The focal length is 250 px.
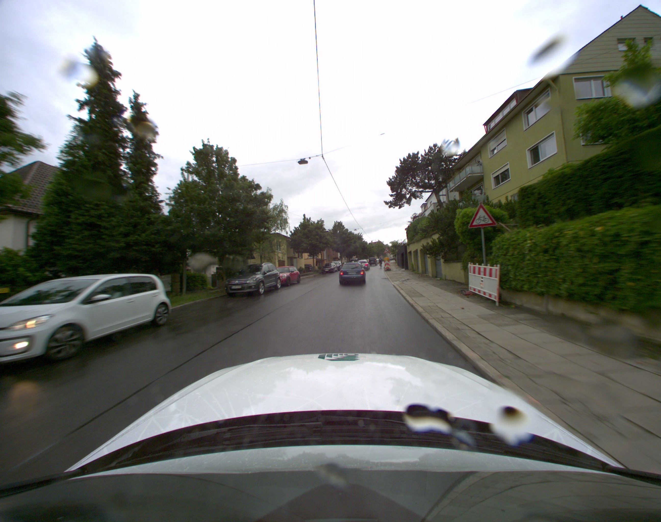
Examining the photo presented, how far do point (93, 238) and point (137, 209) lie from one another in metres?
2.31

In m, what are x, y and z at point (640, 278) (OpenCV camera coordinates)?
(4.37, 0.27, 3.53)

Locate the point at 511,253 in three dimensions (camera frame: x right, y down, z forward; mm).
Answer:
(4573, -160, 6393)

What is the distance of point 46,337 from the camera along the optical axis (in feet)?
13.4

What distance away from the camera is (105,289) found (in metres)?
5.64

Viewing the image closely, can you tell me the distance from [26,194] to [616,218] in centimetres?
1167

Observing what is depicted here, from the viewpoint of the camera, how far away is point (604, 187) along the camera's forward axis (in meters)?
4.88

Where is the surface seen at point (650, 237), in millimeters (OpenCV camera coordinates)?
(4358, -302, 3417)

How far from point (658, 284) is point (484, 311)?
2.96m

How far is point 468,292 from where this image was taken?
849cm

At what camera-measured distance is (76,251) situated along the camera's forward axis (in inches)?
432

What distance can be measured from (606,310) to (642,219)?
1.58m

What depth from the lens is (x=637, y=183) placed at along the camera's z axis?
14.0 feet

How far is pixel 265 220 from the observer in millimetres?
15524

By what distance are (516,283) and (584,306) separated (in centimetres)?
165

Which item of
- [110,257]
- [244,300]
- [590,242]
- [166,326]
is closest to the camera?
[590,242]

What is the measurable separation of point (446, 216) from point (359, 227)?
31.6 m

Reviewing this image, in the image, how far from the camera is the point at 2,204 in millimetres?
5292

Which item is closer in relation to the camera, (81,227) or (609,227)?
(609,227)

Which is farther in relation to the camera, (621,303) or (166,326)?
(166,326)

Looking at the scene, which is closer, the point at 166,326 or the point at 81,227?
the point at 166,326

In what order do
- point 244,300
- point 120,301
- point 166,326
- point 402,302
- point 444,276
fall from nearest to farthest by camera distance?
point 120,301 → point 166,326 → point 402,302 → point 244,300 → point 444,276

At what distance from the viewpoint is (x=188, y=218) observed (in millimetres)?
12801
